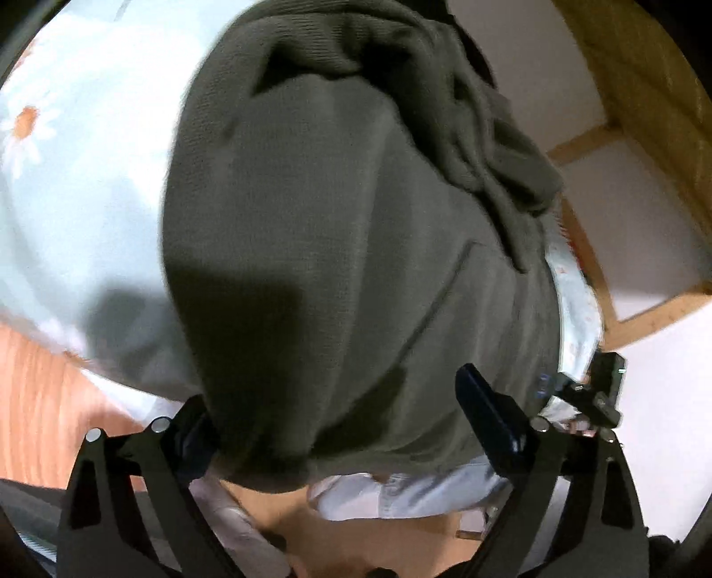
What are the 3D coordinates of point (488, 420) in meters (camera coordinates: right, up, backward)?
(0.047, -0.043, -0.079)

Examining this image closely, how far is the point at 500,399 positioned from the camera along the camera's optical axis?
83 millimetres

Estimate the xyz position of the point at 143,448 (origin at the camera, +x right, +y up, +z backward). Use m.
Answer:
(-0.060, -0.043, -0.051)

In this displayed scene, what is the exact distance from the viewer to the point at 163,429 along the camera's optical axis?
0.063 metres

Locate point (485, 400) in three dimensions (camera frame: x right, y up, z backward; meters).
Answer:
(0.048, -0.037, -0.084)

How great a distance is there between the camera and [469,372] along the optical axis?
9.9cm

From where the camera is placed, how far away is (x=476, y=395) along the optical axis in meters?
0.090

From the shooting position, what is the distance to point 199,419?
0.241 ft

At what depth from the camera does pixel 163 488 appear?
41mm

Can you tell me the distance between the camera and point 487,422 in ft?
0.259

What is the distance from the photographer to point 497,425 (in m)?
0.073

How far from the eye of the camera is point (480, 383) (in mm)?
92
